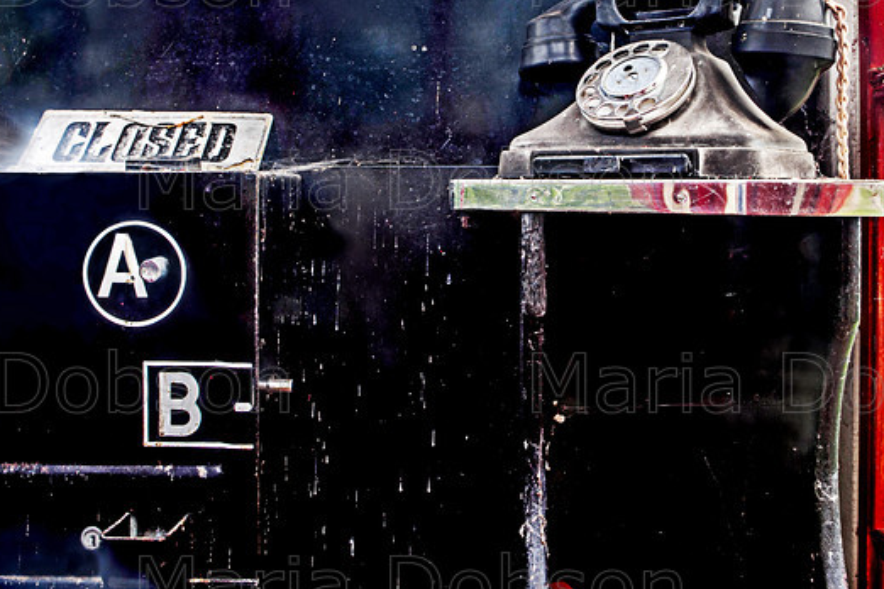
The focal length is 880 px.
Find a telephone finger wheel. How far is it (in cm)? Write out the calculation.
Pixel: (637, 85)
Endpoints: (580, 109), (695, 63)
Size in pixels = √((695 - 580)² + (109 - 63)²) = 124 px
Actual size ≈ 7.6 cm
Depth = focal length × actual size / size in pixels = 880 × 7.6 / 124 = 53.9 cm
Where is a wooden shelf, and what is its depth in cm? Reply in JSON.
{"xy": [676, 198], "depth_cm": 46.7}
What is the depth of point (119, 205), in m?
0.55
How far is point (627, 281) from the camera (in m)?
0.59
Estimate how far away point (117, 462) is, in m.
0.56
